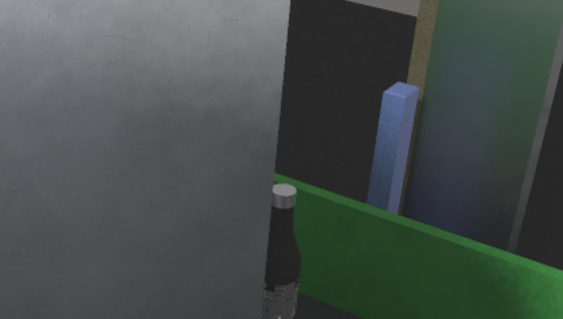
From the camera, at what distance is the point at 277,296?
1149 mm

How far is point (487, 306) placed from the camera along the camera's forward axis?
3.902 feet

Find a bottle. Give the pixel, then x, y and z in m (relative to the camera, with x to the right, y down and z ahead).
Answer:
[280, 277], at (-0.002, 0.142, 1.137)

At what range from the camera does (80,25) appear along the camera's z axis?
1.343 ft

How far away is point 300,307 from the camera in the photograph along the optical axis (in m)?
1.302

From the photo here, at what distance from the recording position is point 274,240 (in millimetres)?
1128
